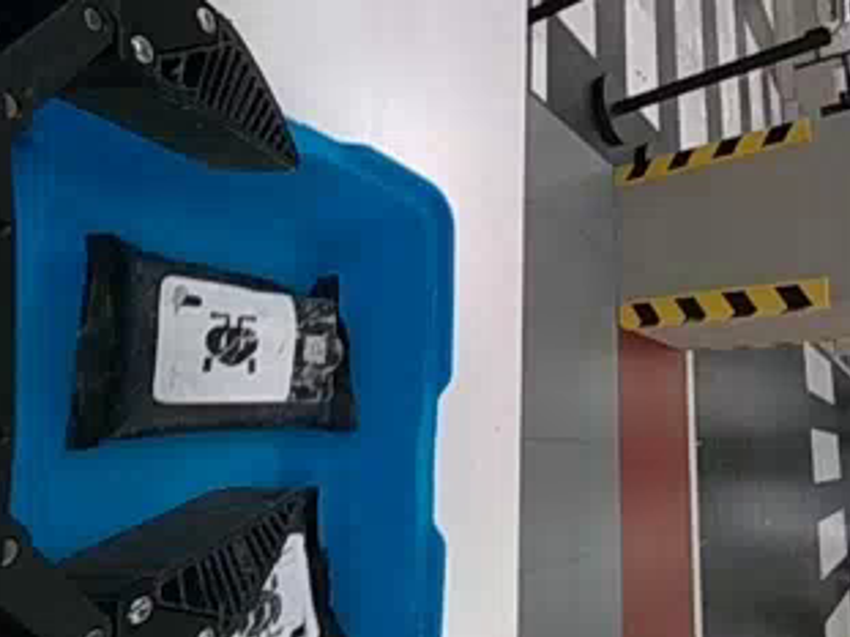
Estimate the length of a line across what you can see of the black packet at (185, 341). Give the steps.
Real size ~ 12.5 cm
Endpoints: (80, 341), (348, 341)
Apparent size = 348 - 80 = 268 px
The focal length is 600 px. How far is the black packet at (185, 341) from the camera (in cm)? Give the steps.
Depth = focal length * real size / apparent size = 600 * 12.5 / 268 = 28.0 cm
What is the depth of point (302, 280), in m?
0.368
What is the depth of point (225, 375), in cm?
27.9
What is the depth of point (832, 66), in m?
7.488
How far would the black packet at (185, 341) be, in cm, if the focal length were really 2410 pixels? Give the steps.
Depth = focal length * real size / apparent size = 2410 * 12.5 / 268 = 112.4 cm
